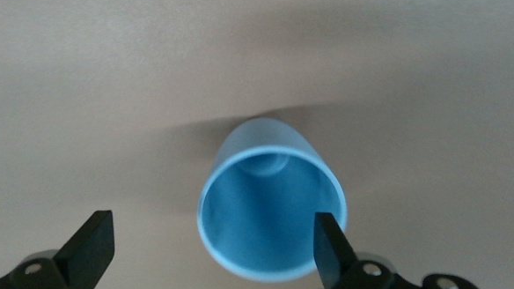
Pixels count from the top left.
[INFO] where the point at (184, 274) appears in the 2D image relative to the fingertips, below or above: below
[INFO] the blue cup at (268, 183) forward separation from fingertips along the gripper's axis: 10 centimeters
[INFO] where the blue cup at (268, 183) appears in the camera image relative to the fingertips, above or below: above
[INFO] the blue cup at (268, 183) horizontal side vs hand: right
